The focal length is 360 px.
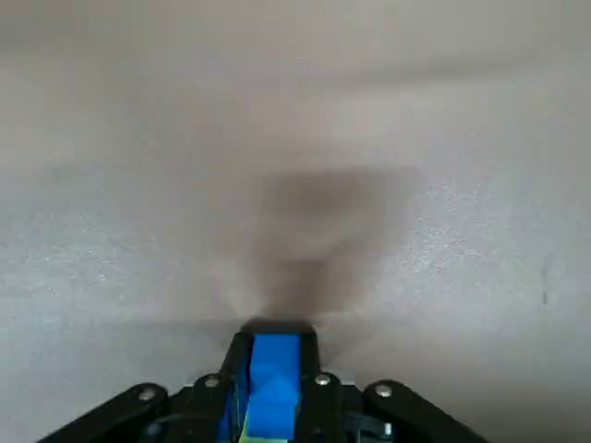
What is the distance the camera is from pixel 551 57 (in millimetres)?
112

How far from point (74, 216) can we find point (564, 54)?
18.1 cm

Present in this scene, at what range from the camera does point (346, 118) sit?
0.400 feet

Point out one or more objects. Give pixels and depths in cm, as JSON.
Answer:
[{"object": "blue cube", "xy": [274, 382], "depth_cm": 12.2}]

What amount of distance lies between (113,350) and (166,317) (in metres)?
0.03

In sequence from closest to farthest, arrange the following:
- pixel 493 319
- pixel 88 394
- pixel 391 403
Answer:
pixel 391 403 < pixel 493 319 < pixel 88 394

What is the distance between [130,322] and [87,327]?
21 mm

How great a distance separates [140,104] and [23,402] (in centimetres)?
16.0

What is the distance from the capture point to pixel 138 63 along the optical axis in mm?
119

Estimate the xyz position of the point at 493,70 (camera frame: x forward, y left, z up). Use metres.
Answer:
(0.115, -0.064, 0.049)

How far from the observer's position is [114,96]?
12.3 cm

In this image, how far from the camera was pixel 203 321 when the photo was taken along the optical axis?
153 millimetres

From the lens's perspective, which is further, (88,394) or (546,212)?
(88,394)

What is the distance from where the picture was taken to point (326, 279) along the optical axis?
0.471 ft

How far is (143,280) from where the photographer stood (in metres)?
0.15

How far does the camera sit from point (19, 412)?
17.7 centimetres

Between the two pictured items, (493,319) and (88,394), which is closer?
(493,319)

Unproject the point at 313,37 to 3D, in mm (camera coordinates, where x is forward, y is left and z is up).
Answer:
(114, -5, 60)
